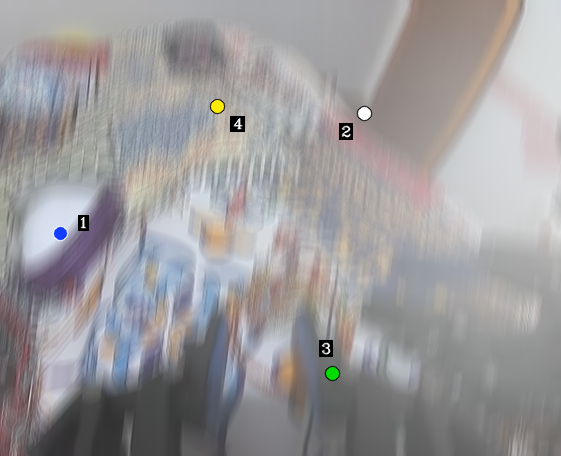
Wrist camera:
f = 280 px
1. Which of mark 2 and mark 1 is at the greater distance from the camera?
Mark 2
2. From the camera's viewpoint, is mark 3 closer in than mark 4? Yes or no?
Yes
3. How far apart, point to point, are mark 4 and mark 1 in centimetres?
Roughly 21.9 centimeters
